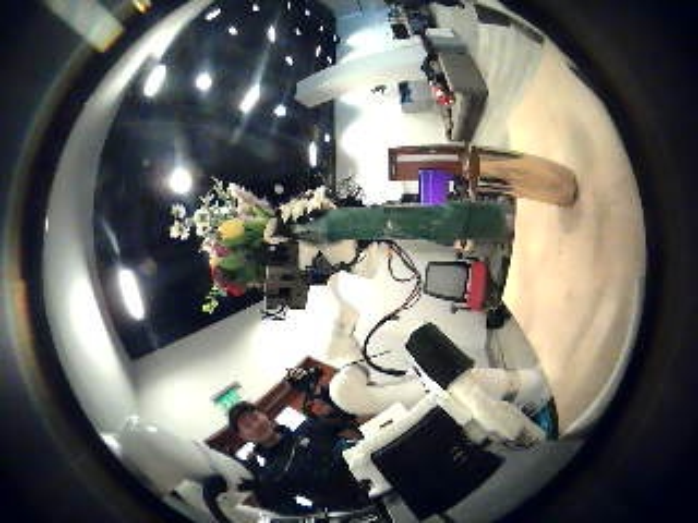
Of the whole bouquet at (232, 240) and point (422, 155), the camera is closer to the whole bouquet at (232, 240).
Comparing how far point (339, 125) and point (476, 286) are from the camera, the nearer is point (476, 286).
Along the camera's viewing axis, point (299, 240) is 0.8 feet out.
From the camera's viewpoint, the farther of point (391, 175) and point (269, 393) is point (391, 175).
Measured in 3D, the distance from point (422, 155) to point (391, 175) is 2.6 feet.
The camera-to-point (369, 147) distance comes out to 11.1 feet.
